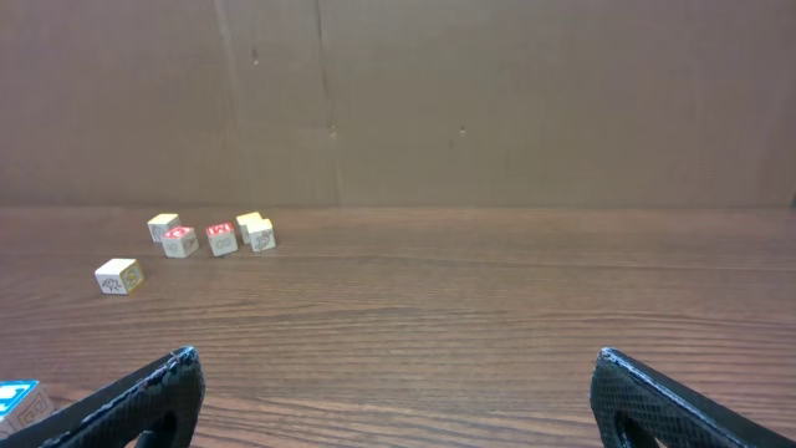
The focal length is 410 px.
Question: What should the robot do to move the whitish block at <120, 274> to where the small pale block at <180, 243> is? Give the distances along the camera's left/right, up/down and forward/back. Answer in inches. Round it.
Answer: 1 inch to the right, then 1 inch up, then 3 inches forward

Question: Based on the photo, is the small pale block at <180, 243> too wide to grip with fingers that open to 1 inch? (Y/N)
Answer: Y

Question: Tell me which way the lettered block at <164, 222> should move sideways to be centred in the frame.
Answer: Right

